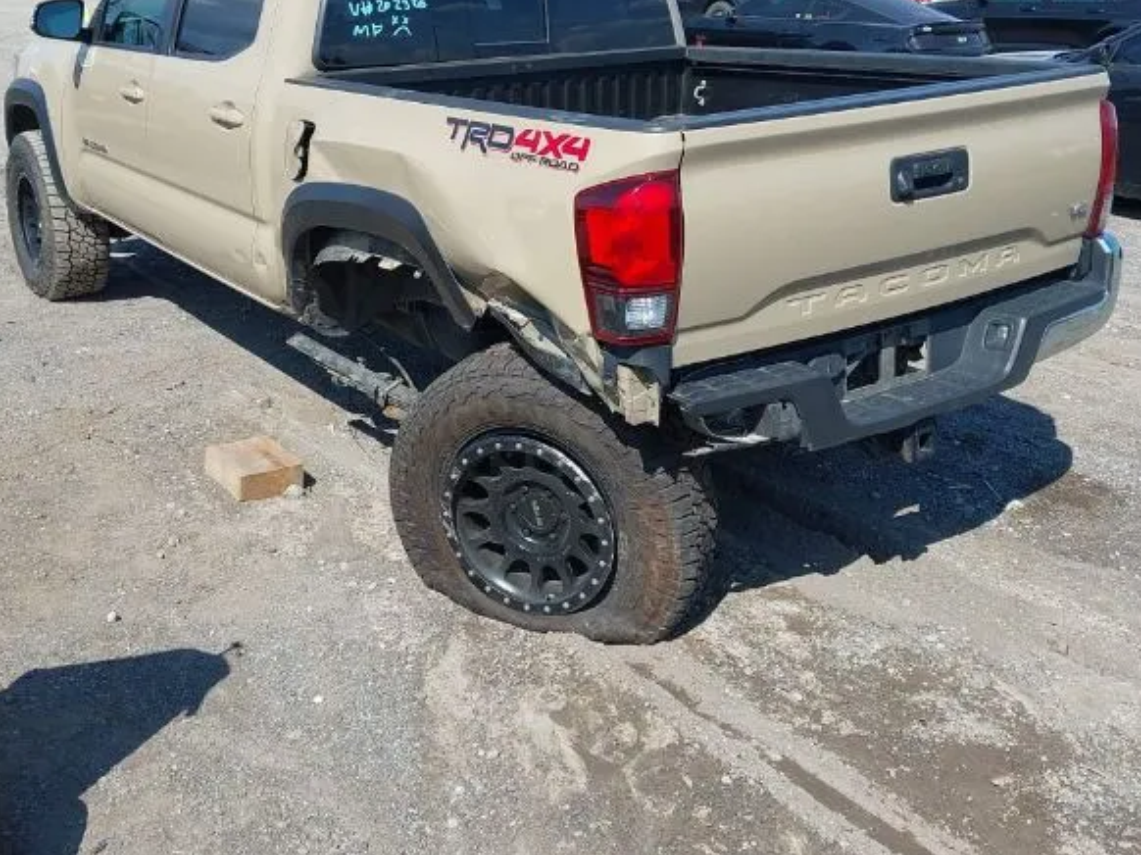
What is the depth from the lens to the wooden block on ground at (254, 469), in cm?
466.4
